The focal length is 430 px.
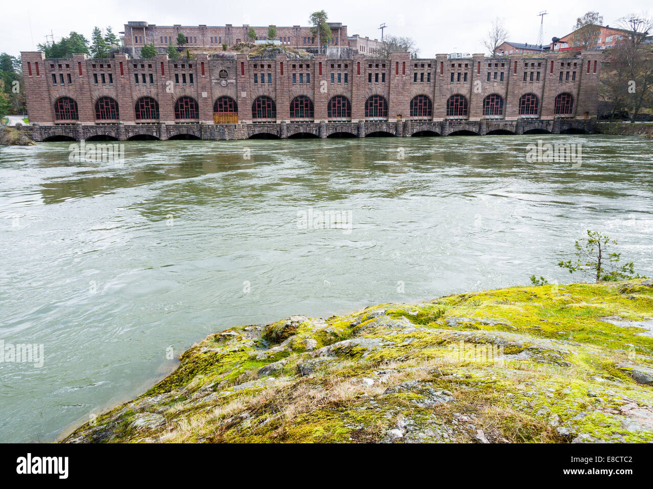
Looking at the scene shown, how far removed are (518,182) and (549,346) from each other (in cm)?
2014

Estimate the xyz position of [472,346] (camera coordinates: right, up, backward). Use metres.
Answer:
(1.46, -1.03, -4.34)

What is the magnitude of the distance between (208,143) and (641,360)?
169 ft

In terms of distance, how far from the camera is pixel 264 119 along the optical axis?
207 ft

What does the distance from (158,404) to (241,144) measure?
4683 centimetres

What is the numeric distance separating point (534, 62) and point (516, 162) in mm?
43904

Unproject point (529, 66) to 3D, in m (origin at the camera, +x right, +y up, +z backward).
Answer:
(30.43, 26.67, -64.71)

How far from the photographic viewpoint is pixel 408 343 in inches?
188

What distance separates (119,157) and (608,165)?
121ft

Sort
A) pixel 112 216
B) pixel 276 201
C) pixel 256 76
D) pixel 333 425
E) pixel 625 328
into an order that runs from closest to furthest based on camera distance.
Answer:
pixel 333 425
pixel 625 328
pixel 112 216
pixel 276 201
pixel 256 76

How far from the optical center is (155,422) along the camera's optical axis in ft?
13.2

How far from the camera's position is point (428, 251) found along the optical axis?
11639 millimetres

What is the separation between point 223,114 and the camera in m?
62.0

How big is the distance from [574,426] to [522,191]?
19.2 metres

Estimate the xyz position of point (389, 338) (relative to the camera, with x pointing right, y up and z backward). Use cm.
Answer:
(75, -111, -509)

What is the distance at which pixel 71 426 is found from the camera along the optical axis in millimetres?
5060

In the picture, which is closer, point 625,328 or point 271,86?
point 625,328

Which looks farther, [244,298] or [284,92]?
[284,92]

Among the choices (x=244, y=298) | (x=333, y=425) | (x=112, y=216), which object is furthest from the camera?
(x=112, y=216)

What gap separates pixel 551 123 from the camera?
63317mm

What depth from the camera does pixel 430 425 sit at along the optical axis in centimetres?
256

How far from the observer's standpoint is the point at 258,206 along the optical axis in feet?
57.1

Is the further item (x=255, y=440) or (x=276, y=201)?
(x=276, y=201)
